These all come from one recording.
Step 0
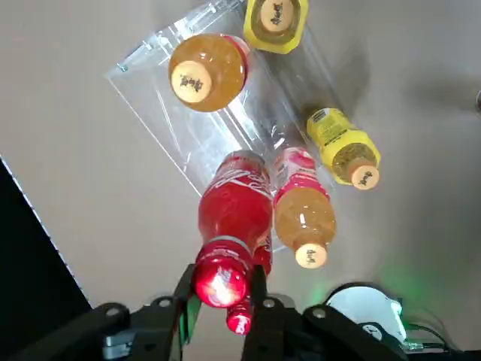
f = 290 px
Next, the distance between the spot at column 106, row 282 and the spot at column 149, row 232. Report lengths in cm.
approximately 21.2 cm

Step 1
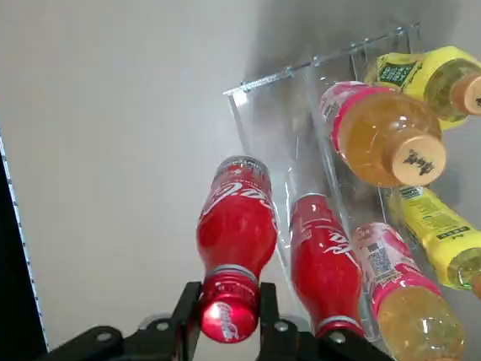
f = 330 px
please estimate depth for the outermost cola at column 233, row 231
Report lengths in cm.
approximately 18.0 cm

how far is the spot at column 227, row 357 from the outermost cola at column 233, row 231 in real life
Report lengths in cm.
approximately 55.1 cm

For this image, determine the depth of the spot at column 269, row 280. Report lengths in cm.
approximately 54.9 cm

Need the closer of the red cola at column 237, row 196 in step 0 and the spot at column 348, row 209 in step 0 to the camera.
the red cola at column 237, row 196 in step 0

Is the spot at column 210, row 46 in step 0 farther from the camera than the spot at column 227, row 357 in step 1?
no

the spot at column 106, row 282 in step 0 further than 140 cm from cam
no

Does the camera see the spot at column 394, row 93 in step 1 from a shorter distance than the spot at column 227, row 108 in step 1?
yes

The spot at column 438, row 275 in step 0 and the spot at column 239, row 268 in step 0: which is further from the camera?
the spot at column 438, row 275 in step 0

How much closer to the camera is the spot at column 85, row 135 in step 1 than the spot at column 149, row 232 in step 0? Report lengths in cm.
13.2 cm

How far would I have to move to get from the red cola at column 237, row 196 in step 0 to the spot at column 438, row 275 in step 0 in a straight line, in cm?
approximately 64.4 cm

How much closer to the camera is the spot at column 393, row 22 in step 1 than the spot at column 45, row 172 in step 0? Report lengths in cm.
18.3 cm

